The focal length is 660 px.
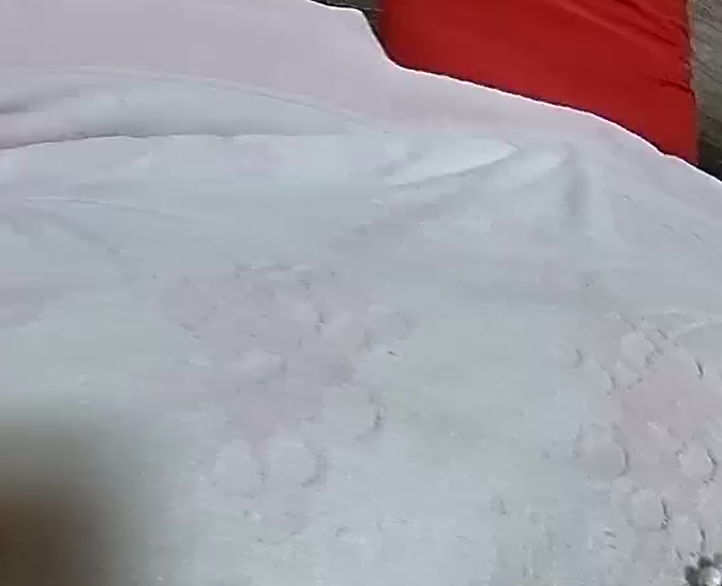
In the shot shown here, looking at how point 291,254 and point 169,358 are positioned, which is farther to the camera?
point 291,254

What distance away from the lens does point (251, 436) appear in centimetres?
21.0

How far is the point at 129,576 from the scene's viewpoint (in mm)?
160

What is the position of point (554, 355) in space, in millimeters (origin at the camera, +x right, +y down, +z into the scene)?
(85, 23, 280)

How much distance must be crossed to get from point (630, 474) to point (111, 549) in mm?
190

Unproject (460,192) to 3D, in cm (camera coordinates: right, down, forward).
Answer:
(6.1, -6.3, 39.8)

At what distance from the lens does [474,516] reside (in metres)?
0.203

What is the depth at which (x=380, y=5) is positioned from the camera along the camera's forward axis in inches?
27.74

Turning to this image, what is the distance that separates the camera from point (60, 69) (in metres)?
0.420

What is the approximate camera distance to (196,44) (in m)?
0.454

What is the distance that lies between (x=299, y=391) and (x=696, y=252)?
339mm

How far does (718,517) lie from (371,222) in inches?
8.52

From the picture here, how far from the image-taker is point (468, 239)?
0.348 m

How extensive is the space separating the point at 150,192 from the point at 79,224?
49mm

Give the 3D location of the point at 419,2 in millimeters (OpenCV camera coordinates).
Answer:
(78, -325, 681)

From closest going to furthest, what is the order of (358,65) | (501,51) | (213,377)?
1. (213,377)
2. (358,65)
3. (501,51)

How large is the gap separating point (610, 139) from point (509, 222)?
0.255 m

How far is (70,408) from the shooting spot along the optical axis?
204 millimetres

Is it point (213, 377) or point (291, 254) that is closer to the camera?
point (213, 377)

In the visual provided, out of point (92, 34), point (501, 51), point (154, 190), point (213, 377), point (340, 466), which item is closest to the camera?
point (340, 466)

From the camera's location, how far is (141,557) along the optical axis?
0.543ft

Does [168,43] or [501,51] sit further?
[501,51]

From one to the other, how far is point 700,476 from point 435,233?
0.176 m
